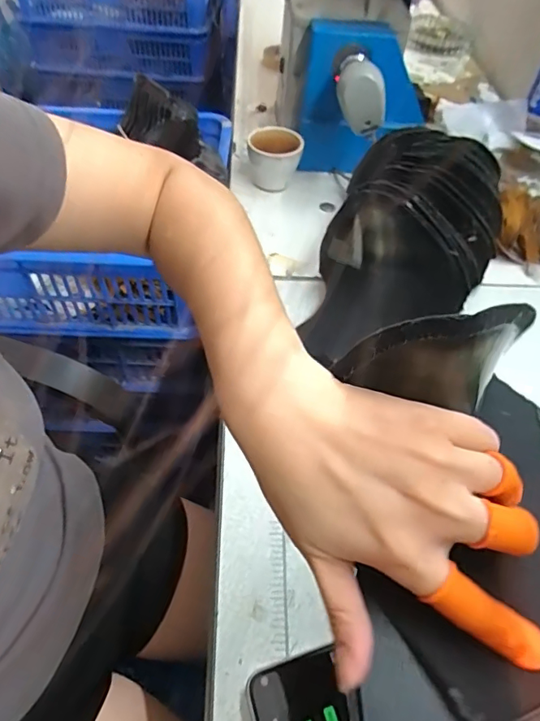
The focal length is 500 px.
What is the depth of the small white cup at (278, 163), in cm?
74.8
